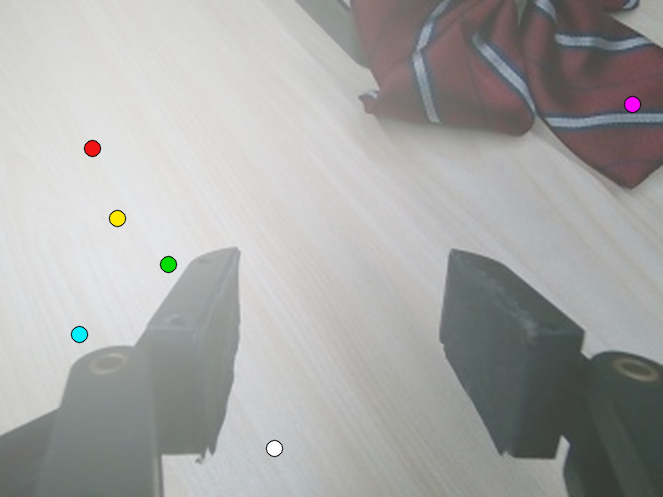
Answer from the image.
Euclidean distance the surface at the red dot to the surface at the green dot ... 2.9 inches
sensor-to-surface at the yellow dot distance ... 7.7 inches
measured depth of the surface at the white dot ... 6.5 inches
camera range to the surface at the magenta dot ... 7.2 inches
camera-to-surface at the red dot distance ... 8.2 inches
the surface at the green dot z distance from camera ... 7.4 inches
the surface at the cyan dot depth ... 7.2 inches
